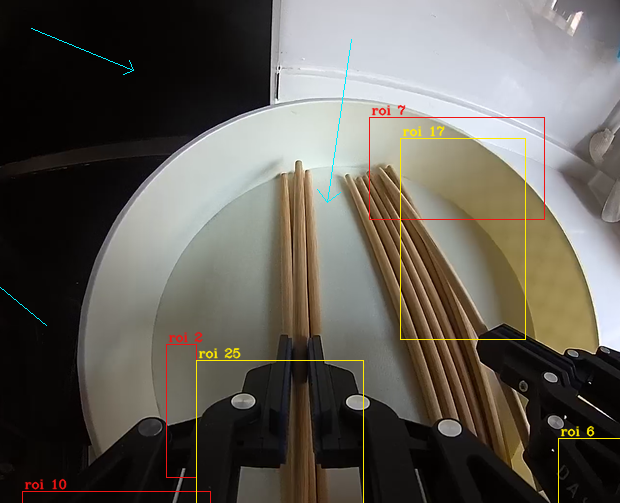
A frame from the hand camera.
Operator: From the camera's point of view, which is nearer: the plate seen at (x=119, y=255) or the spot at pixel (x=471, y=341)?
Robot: The plate seen at (x=119, y=255).
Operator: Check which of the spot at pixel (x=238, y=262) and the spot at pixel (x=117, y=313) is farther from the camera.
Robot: The spot at pixel (x=238, y=262).
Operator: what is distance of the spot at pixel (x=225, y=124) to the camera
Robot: 153 millimetres.
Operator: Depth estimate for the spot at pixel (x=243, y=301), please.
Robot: 165 millimetres.
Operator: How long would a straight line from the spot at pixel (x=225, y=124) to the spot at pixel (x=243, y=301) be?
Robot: 102 millimetres.
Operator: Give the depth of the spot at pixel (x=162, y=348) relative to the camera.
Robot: 145 millimetres.
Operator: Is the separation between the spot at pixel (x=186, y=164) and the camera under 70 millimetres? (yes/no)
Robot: No.
